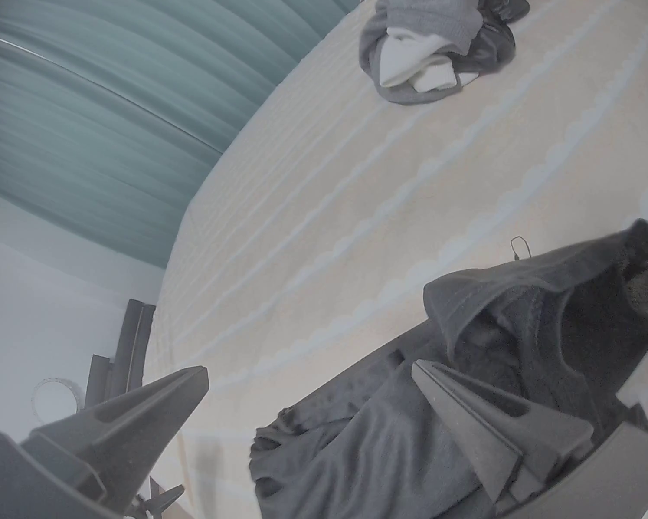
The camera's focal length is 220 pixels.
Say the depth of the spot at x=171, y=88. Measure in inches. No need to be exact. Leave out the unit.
38
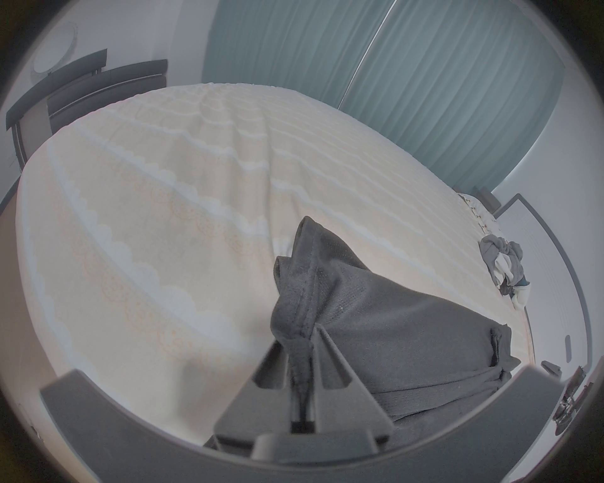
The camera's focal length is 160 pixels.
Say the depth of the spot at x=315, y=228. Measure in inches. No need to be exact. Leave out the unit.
5
